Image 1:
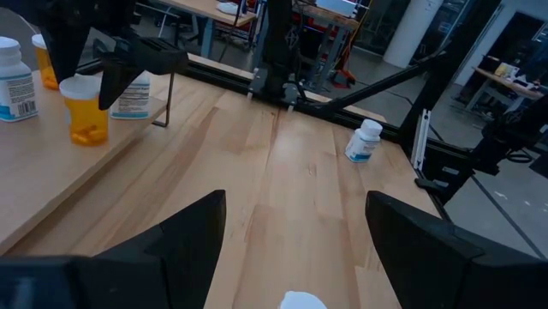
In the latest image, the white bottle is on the left.
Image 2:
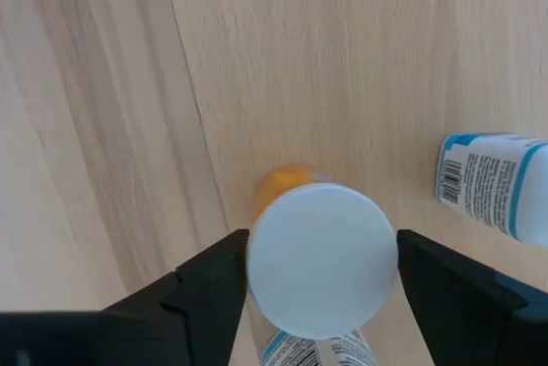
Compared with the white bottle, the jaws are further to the left in the image.
